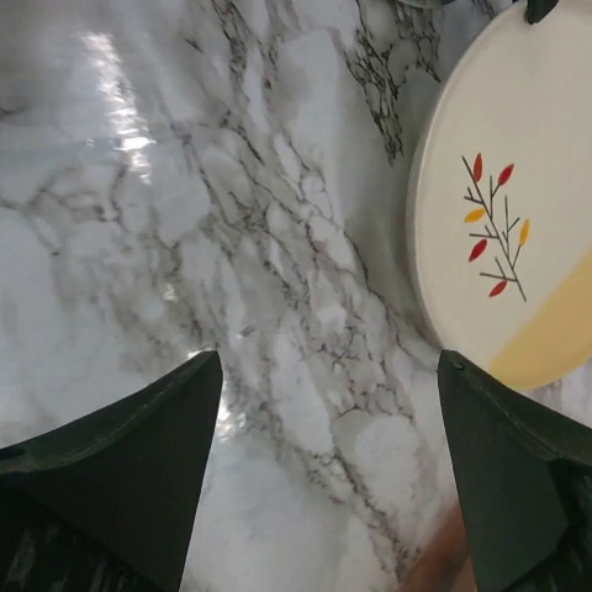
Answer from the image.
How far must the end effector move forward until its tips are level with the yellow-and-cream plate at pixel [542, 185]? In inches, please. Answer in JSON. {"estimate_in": 5.5}
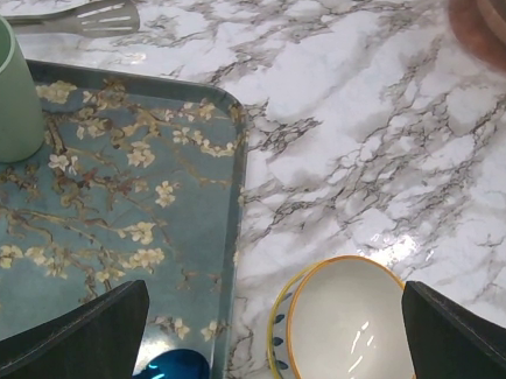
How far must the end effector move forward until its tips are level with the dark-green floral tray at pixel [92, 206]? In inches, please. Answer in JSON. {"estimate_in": 7.1}
